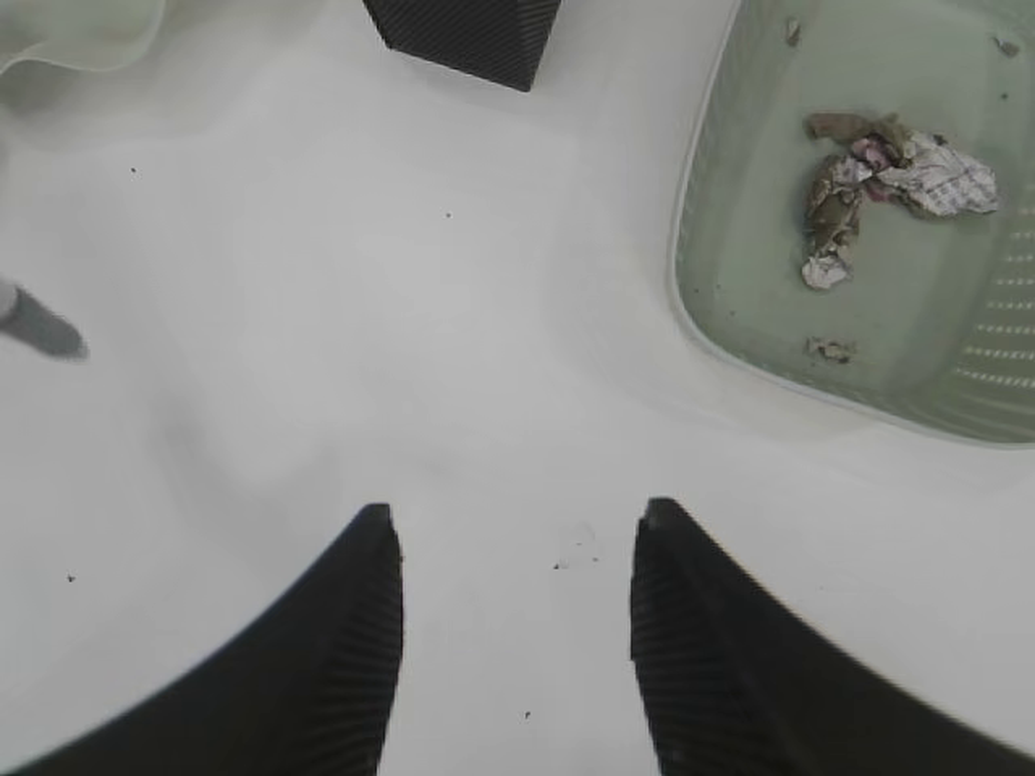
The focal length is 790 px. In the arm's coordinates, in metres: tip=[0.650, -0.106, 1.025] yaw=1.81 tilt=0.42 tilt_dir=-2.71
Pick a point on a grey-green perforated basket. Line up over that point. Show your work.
Grey-green perforated basket: pixel (710, 307)
Where the gripper would land: (547, 404)
Error right in the image ~ 0.072 m
Error up in the image ~ 0.043 m
Image right, in the arm's axes = (cos(yaw), sin(yaw)) = (cos(1.81), sin(1.81)) = (-0.237, 0.972)
Image up, in the arm's axes = (-sin(yaw), cos(yaw)) = (-0.972, -0.237)
Move = error right * image right + error up * image up = 0.072 * (-0.237, 0.972) + 0.043 * (-0.972, -0.237) = (-0.059, 0.060) m
Target = tip + move = (0.650, -0.106) + (-0.059, 0.060) = (0.591, -0.046) m
Distance to move = sqrt((-0.059)**2 + 0.060**2) = 0.084 m
Lined up already (within 0.02 m)? 0.084 >= 0.02, so no
